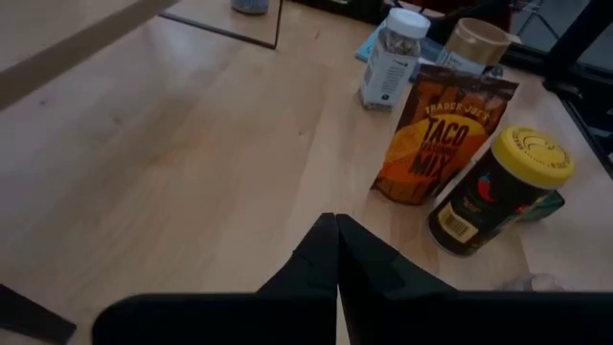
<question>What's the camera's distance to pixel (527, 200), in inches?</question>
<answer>roughly 8.1 inches</answer>
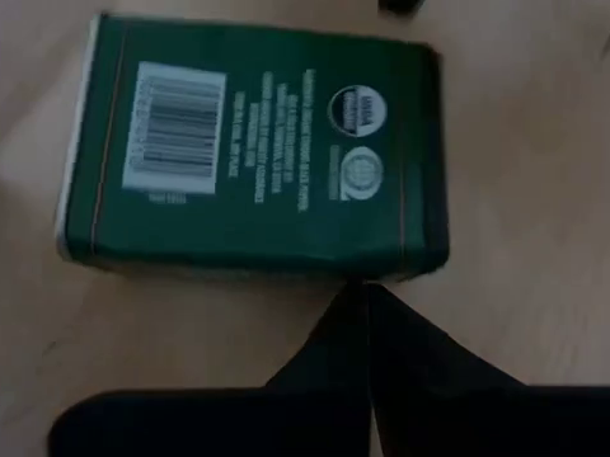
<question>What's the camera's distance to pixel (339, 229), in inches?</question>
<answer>roughly 3.5 inches</answer>
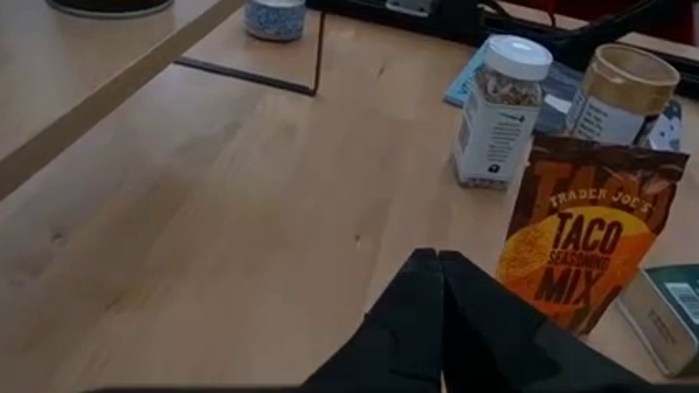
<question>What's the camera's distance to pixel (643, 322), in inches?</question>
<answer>roughly 12.1 inches</answer>
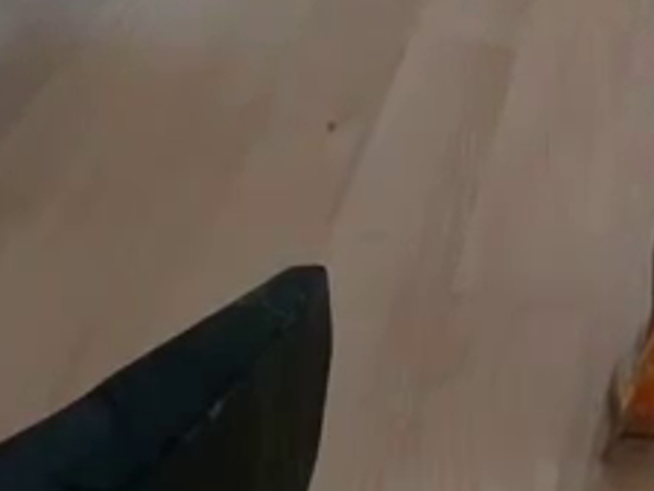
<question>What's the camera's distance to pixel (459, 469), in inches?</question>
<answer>roughly 10.4 inches</answer>
